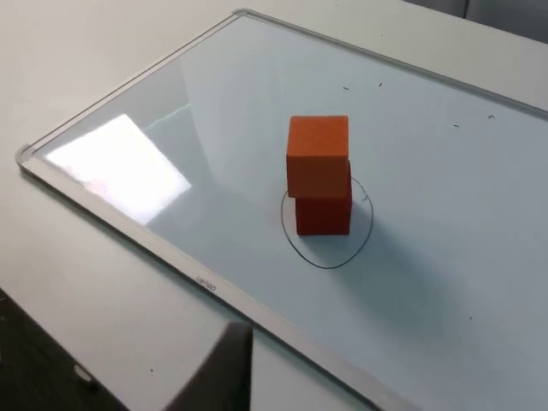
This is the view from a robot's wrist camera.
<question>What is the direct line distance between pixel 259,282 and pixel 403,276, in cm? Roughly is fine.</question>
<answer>12 centimeters</answer>
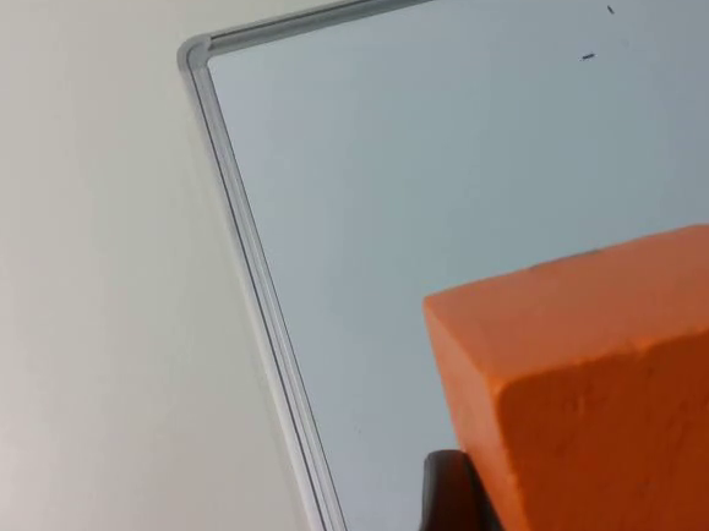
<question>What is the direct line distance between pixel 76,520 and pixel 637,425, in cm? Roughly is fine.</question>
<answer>35 centimeters</answer>
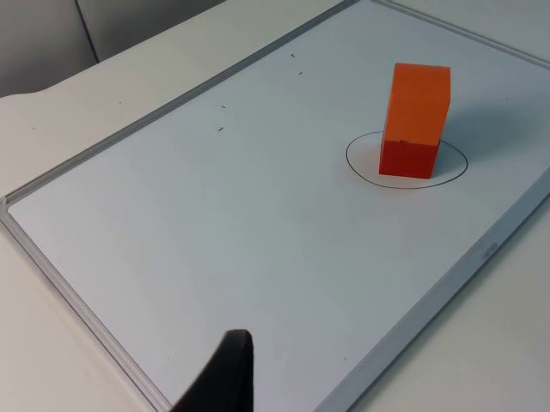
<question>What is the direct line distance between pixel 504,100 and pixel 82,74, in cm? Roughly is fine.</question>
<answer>53 centimeters</answer>
